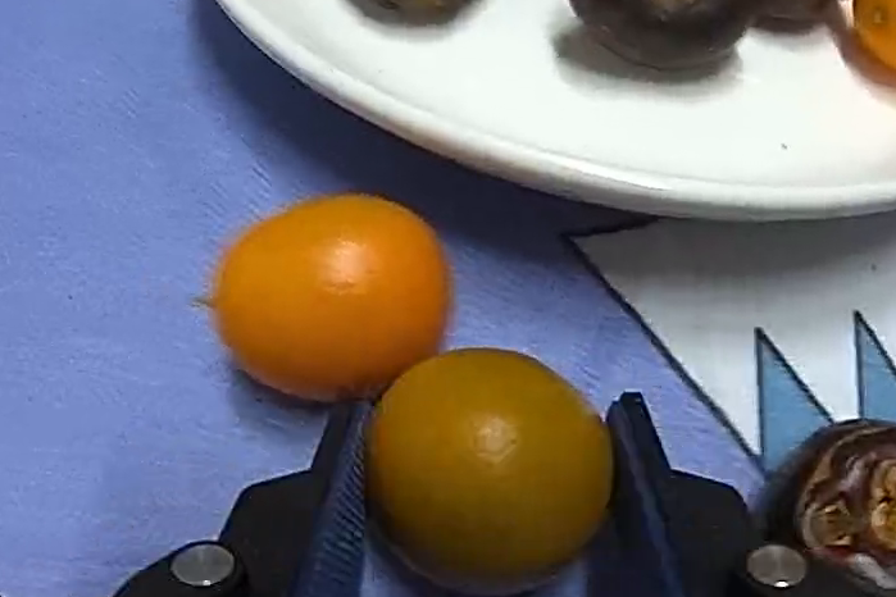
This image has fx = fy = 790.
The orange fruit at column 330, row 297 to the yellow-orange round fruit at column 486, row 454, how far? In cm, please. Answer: Approximately 3.7 cm
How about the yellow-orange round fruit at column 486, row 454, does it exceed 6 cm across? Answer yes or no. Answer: No
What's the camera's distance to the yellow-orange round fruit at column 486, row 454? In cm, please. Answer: Approximately 9.5 cm
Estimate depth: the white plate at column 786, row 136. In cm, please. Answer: Approximately 16.9 cm
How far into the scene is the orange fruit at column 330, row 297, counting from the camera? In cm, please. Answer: Approximately 11.8 cm
